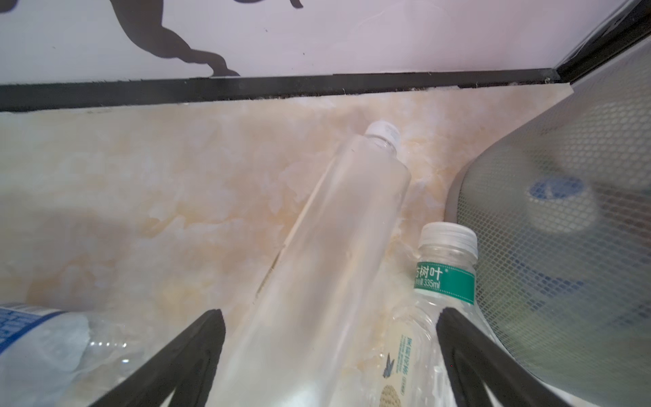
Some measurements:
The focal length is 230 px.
### Given the fingertips' 20 cm straight-line range, does the bottle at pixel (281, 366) lie in range?
Options: Yes | No
Yes

### For the bottle, the stationary target, which direction must the white cap at pixel (444, 233) be moved horizontally in the image?
Options: right | left
left

### To get to the white cap at pixel (444, 233), what vertical direction in the photo does the bottle need to move in?
Options: down | up
up

